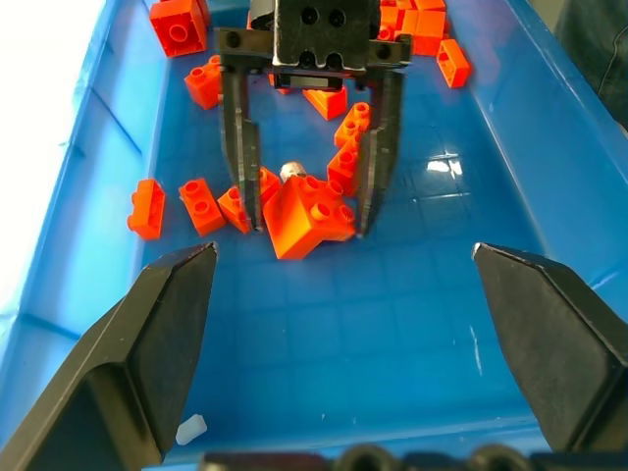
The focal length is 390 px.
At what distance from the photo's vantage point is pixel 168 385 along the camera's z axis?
0.237 feet

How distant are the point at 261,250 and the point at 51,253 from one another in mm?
92

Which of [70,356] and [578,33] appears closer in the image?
[70,356]

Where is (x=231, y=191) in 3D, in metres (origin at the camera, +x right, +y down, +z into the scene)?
(-0.044, -0.024, 0.208)

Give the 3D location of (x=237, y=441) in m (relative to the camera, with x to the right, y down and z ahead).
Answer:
(-0.031, 0.084, 0.159)

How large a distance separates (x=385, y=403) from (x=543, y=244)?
112mm

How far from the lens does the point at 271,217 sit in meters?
0.199

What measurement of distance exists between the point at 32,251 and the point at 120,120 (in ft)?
0.336

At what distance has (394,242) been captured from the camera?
0.659 feet

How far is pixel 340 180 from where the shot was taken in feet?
0.681

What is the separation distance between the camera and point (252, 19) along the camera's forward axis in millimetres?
163

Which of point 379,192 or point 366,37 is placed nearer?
point 366,37

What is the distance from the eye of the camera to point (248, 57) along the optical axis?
15.6 cm

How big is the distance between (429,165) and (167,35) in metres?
0.211

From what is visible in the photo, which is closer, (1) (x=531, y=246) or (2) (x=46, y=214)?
(2) (x=46, y=214)

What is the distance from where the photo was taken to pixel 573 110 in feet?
0.527

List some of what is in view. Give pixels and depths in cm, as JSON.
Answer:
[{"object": "square orange brick", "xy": [309, 214], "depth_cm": 18.2}]

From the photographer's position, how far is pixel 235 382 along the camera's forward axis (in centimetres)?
17.1
